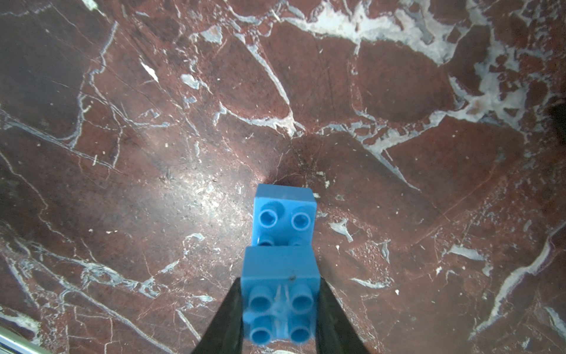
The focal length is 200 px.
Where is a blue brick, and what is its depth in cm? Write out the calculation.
Position in the image: (280, 270)
Endpoints: (242, 296), (318, 294)
Size in the image = sqrt((318 - 242)^2 + (296 - 294)^2) = 76 px
True size ≈ 3.1 cm
Distance from the camera = focal length * true size / size in the image = 200 * 3.1 / 76 = 8.2 cm
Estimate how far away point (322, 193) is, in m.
0.16
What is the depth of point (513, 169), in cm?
15.3
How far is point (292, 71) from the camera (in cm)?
13.5
